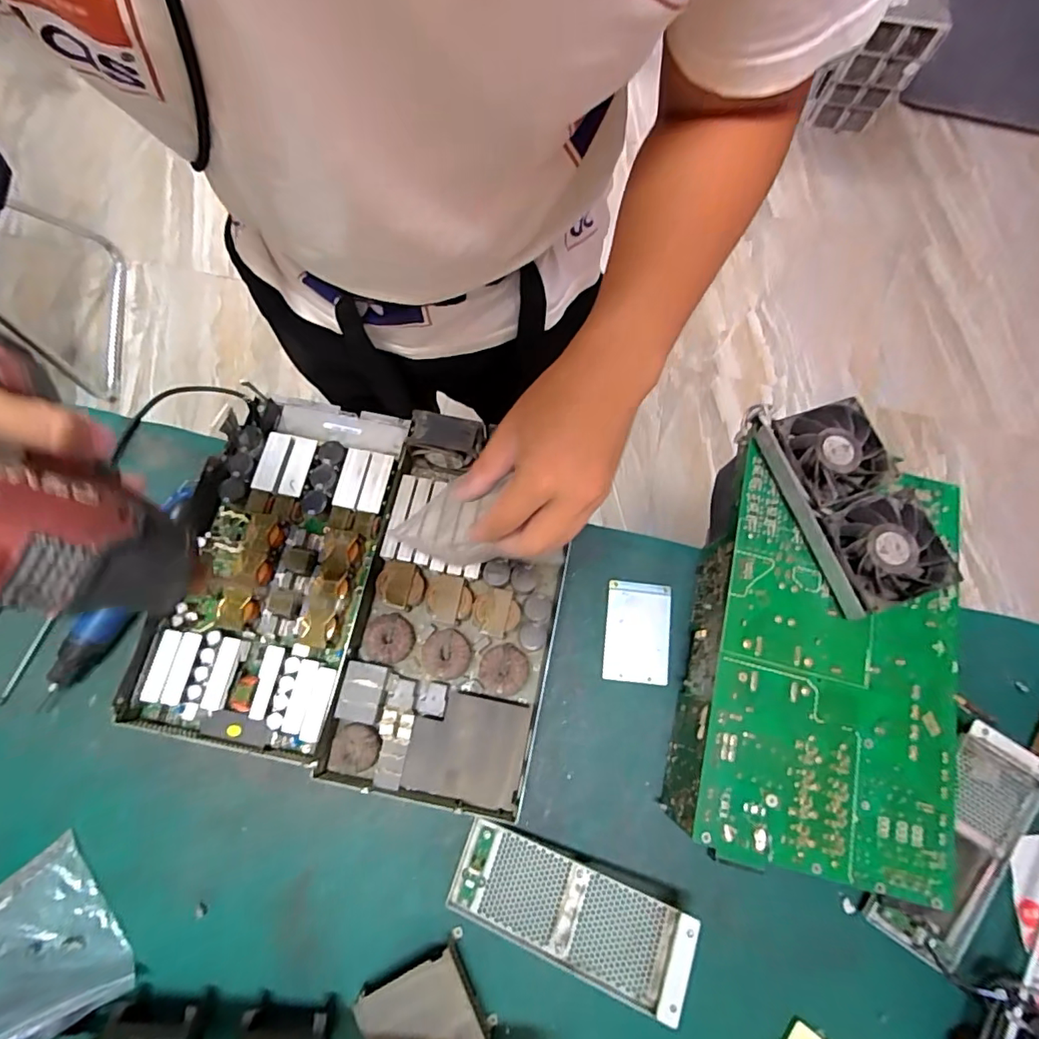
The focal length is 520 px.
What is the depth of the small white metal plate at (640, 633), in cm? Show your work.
Edge pixels: (641, 582), (634, 684)
True size ≈ 11.5 cm
Size in pixels = √((641 - 634)² + (684 - 582)²) = 102 px
Distance = focal length × true size / size in pixels = 520 × 11.5 / 102 = 58.6 cm
